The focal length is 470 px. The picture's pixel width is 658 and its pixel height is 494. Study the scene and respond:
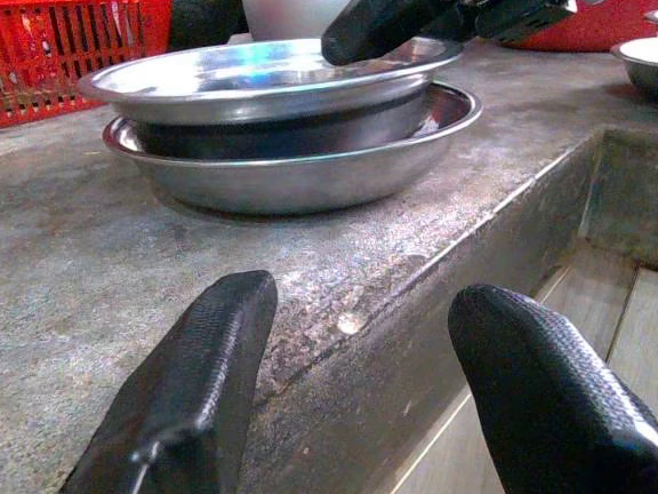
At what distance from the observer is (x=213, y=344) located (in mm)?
70

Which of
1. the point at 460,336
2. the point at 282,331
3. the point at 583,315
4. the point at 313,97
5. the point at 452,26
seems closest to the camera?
the point at 460,336

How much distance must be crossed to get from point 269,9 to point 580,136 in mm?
283

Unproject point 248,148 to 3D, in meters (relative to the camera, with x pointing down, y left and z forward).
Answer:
(-0.033, 0.027, 0.158)

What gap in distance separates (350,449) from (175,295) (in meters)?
0.072

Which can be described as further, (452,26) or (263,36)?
(263,36)

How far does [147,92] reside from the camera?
219 mm

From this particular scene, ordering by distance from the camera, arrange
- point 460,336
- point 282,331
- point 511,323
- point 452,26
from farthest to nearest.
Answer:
point 452,26 > point 282,331 > point 460,336 > point 511,323

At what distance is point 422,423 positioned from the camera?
0.622 feet

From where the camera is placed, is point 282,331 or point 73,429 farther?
point 282,331

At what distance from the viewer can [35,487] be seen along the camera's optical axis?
88 mm

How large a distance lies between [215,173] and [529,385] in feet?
0.379

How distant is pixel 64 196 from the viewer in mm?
220

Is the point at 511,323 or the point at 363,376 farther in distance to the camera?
the point at 363,376

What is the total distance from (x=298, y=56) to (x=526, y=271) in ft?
0.566

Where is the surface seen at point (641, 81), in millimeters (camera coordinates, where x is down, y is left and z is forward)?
(-112, -211, 313)

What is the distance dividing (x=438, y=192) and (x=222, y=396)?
154 millimetres

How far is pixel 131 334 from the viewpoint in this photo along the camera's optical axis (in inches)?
4.97

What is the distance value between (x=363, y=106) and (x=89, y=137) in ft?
0.752

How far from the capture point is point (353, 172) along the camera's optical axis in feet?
0.512

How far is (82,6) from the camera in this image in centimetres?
35.1

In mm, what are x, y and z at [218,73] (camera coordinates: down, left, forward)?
(-95, 61, 257)

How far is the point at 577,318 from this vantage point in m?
0.340
